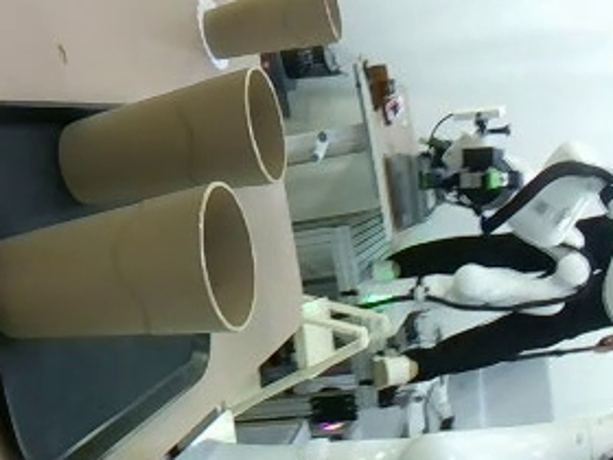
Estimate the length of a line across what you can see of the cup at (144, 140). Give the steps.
Real span ≈ 16.5 cm
Edges: (60, 152), (281, 122)
Apparent span = √((281 - 60)² + (152 - 122)²) = 223 px
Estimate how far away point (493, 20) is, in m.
2.708
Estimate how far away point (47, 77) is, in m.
0.584
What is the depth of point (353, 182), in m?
2.445
